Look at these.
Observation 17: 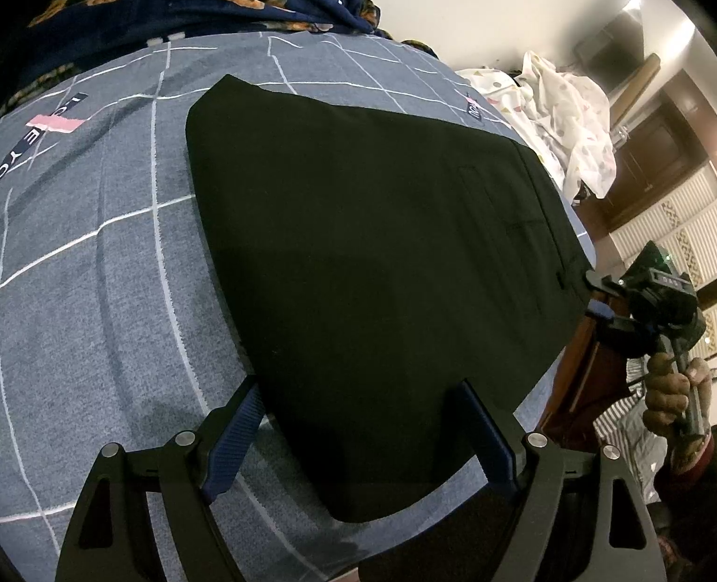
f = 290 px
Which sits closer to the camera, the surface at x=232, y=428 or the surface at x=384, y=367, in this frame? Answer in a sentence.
Weighing the surface at x=232, y=428 against the surface at x=384, y=367 for camera distance, the nearer is the surface at x=232, y=428.
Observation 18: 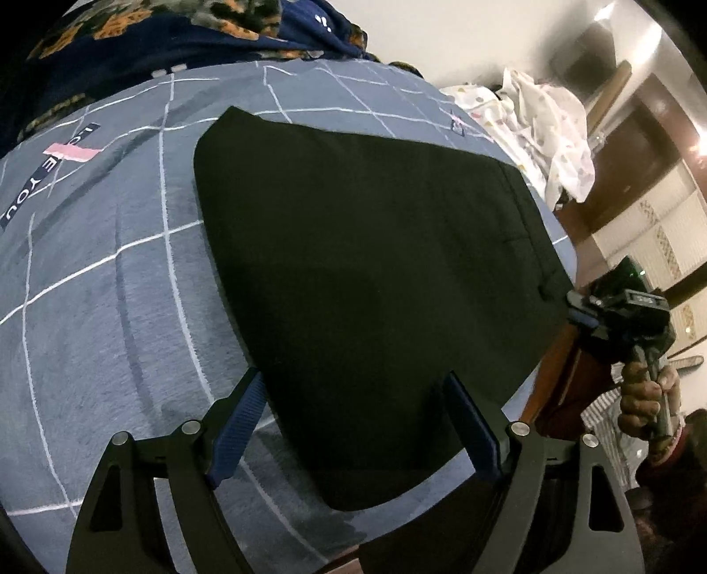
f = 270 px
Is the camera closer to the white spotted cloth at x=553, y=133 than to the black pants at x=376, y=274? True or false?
false
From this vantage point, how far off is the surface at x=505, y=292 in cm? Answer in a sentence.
The surface at x=505, y=292 is at a depth of 19.3 centimetres.
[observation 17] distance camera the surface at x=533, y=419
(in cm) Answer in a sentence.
The distance from the camera to the surface at x=533, y=419 is 15.5 centimetres.
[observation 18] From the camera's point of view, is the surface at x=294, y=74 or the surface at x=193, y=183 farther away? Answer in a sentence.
Of the surface at x=193, y=183 and the surface at x=294, y=74, the more distant from the viewpoint is the surface at x=294, y=74.
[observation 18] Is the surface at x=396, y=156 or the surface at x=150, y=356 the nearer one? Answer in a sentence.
Looking at the surface at x=396, y=156 and the surface at x=150, y=356, what sits nearer the lens is the surface at x=150, y=356.
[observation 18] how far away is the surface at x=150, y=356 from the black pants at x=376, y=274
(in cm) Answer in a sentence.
The straight-line distance between the black pants at x=376, y=274 and the surface at x=150, y=356 is 13.0 centimetres.
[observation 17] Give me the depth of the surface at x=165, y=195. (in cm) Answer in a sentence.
The distance between the lens and the surface at x=165, y=195 is 13.0 centimetres.
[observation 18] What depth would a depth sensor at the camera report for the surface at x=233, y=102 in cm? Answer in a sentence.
The range from the camera to the surface at x=233, y=102 is 20.4 centimetres.
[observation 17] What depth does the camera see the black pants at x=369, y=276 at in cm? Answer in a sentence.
The camera is separated from the black pants at x=369, y=276 by 13.5 centimetres.
